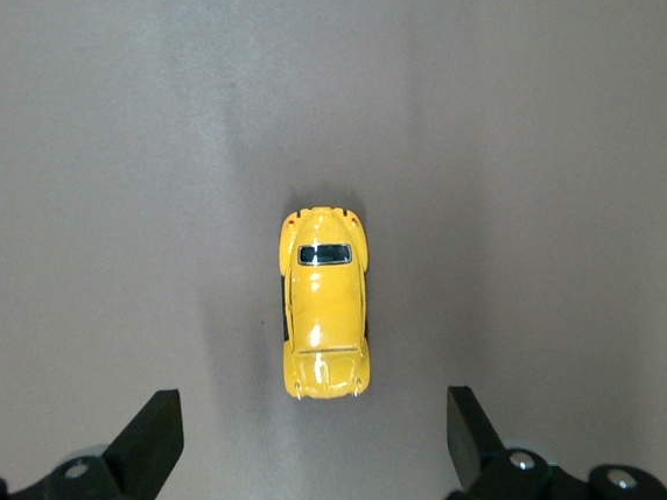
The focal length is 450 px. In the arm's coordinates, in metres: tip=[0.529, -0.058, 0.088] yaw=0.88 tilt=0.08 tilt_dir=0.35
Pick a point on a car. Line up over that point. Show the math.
Car: pixel (323, 318)
Going straight down, the gripper lands at: (314, 332)
Gap right in the image ≈ 0.005 m
Gap up in the image ≈ 0.007 m
Image right, in the arm's axes = (cos(yaw), sin(yaw)) = (cos(0.88), sin(0.88)) = (0.637, 0.771)
Image up, in the arm's axes = (-sin(yaw), cos(yaw)) = (-0.771, 0.637)
Move = gap right * image right + gap up * image up = 0.005 * (0.637, 0.771) + 0.007 * (-0.771, 0.637) = (-0.002, 0.008) m
New position = tip + move = (0.529, -0.058) + (-0.002, 0.008) = (0.527, -0.050) m
Length of the move = sqrt((-0.002)^2 + 0.008^2) = 0.008 m
Lined up to begin with (within 0.02 m)? 0.008 < 0.02, so yes
